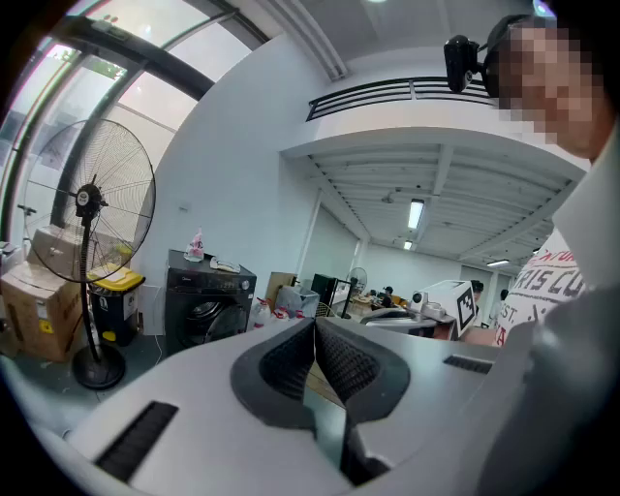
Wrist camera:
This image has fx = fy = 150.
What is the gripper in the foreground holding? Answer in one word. Nothing
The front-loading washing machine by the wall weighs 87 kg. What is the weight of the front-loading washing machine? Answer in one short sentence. The washing machine weighs 87 kg.
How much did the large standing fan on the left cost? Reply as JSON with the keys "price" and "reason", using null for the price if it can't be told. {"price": null, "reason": "The photo does not show what the fan cost."}
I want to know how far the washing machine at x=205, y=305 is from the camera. 0.75 m
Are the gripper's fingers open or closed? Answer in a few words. Closed, with the tips together.
